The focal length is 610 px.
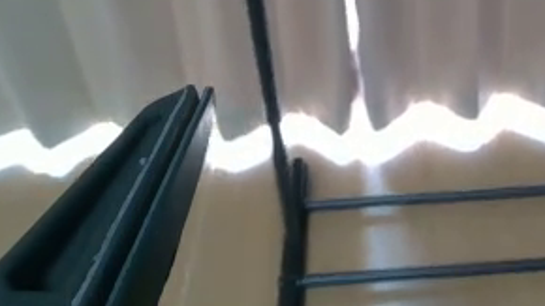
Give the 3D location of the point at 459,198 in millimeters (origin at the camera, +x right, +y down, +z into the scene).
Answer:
(322, 79, 1023)

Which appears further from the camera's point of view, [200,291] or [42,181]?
[42,181]

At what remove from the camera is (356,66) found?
1056 millimetres

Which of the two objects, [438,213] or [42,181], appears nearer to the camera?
[438,213]

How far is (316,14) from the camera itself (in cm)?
102.0

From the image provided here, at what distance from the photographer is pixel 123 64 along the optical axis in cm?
114.5

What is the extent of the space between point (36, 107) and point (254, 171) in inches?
16.79

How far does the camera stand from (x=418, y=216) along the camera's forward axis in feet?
3.343

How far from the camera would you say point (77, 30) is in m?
1.115

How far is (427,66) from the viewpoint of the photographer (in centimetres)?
104.5

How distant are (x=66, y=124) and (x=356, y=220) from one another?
594mm

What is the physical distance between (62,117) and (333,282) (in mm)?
627

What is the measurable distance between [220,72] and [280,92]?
11.1 centimetres

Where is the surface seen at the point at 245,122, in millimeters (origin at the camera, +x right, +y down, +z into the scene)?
(-46, -56, 1167)

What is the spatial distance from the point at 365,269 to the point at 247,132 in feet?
1.216

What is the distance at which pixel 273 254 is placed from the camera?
1.016m

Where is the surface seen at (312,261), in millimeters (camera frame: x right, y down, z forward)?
(67, 174, 989)

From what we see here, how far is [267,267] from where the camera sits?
3.285 ft

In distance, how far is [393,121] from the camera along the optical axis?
3.649 ft

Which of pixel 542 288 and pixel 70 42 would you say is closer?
pixel 542 288

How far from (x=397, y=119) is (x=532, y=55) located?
0.271 metres
